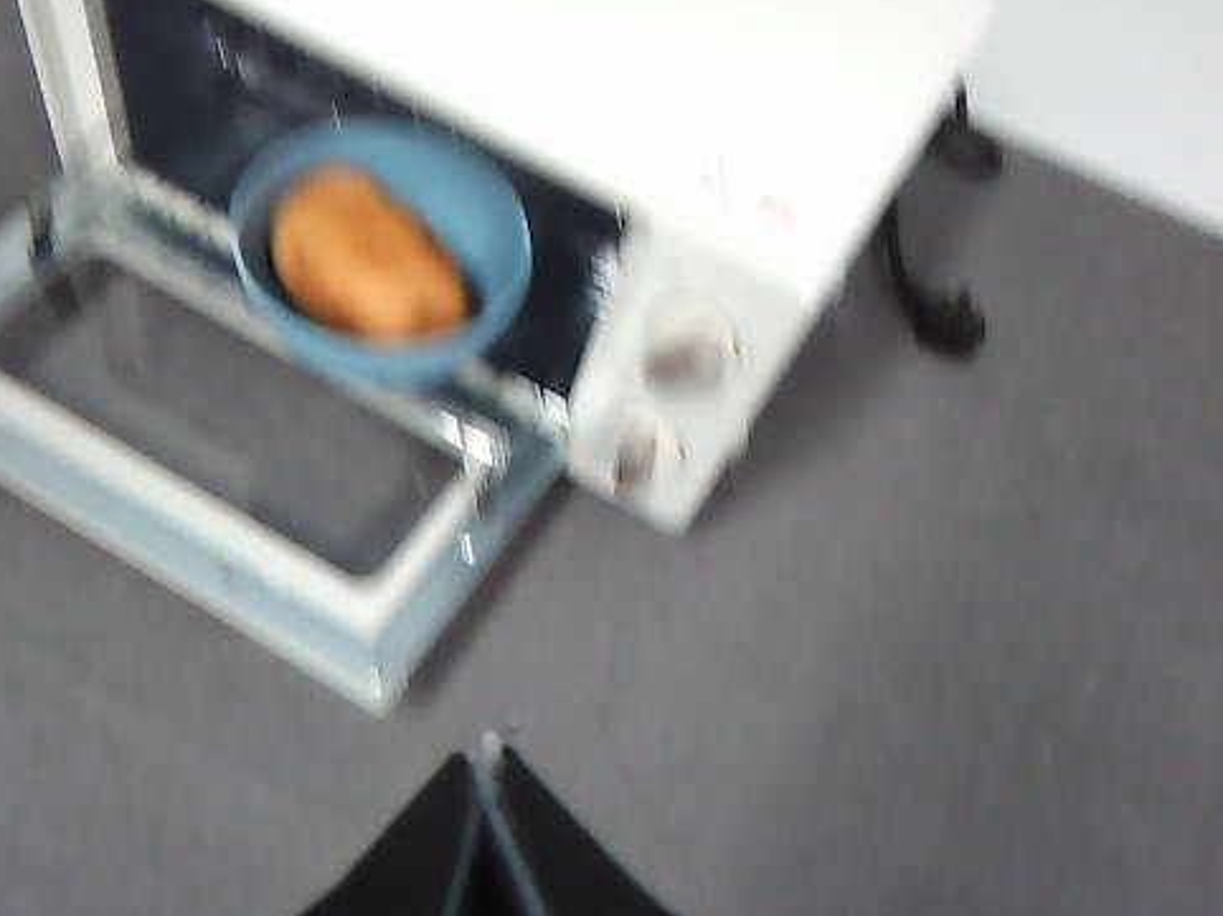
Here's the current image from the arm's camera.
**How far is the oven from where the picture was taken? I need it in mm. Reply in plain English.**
Roughly 424mm from the viewpoint.

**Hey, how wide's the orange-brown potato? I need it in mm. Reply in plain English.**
Approximately 60mm.

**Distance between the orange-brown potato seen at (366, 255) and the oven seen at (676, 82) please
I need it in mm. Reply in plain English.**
133mm

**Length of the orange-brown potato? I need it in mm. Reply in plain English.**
Around 86mm long.

